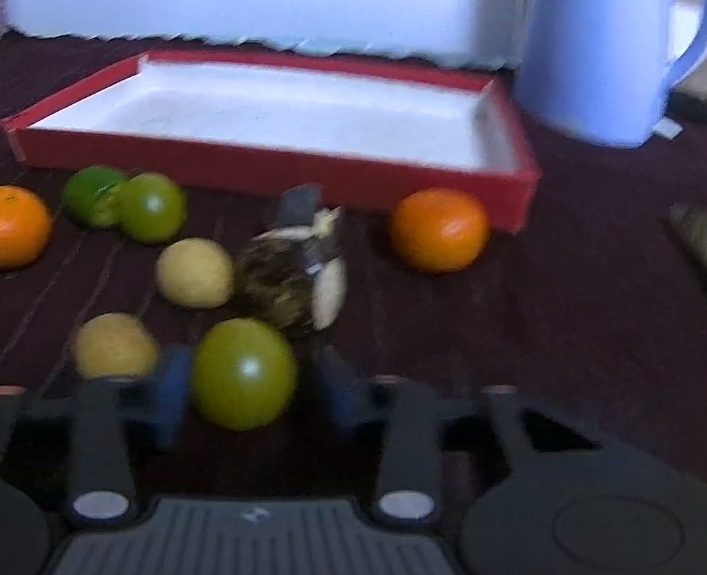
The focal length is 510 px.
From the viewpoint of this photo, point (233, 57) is 413 millimetres away.
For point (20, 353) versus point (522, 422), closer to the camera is point (522, 422).
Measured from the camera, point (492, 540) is 55 millimetres away.
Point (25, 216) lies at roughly 201 millimetres from the camera.
